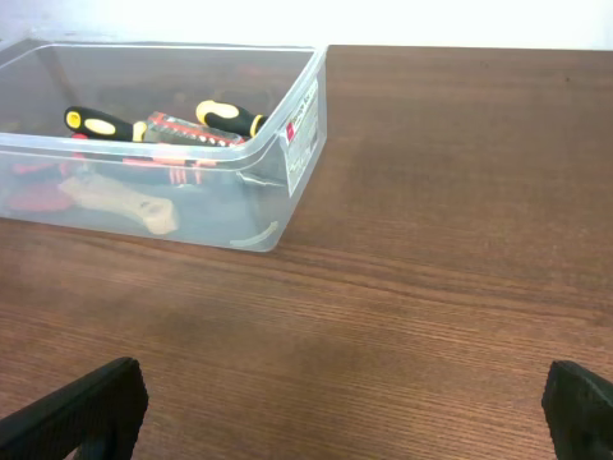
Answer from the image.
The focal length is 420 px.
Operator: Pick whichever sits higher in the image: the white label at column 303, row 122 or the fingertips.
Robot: the white label at column 303, row 122
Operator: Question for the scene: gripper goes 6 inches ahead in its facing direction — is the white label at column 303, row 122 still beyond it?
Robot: yes
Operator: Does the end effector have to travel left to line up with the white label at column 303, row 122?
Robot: yes
